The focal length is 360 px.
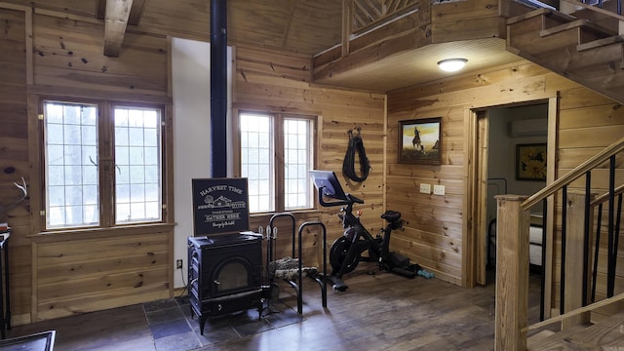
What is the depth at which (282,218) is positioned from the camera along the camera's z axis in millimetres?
4648

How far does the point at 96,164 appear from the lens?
3674 millimetres

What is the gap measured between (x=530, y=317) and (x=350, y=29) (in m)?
3.50

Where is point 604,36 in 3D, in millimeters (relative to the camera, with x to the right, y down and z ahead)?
(2140, -1015, 2645)

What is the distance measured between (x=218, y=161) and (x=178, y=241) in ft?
3.55

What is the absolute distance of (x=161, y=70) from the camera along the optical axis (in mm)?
3912

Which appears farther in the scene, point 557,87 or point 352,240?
point 352,240

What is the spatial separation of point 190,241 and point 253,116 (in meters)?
1.79

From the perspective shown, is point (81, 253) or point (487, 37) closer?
point (487, 37)

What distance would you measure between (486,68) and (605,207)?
1.81 metres

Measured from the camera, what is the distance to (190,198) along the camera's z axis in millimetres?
4082

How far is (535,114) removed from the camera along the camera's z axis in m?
5.32

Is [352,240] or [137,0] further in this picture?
[352,240]

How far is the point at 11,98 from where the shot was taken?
10.9ft

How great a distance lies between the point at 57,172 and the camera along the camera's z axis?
139 inches

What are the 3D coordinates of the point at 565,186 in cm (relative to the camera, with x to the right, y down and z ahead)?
(154, 7, 221)

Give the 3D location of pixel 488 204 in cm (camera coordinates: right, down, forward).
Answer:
(262, 43, 535)

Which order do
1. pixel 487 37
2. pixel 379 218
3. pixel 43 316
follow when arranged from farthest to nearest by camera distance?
1. pixel 379 218
2. pixel 43 316
3. pixel 487 37

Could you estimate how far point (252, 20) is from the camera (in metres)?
4.28

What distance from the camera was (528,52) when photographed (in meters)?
2.79

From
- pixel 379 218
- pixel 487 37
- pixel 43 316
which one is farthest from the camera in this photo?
pixel 379 218

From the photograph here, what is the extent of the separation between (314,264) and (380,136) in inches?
82.9

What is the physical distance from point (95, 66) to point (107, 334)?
2550mm
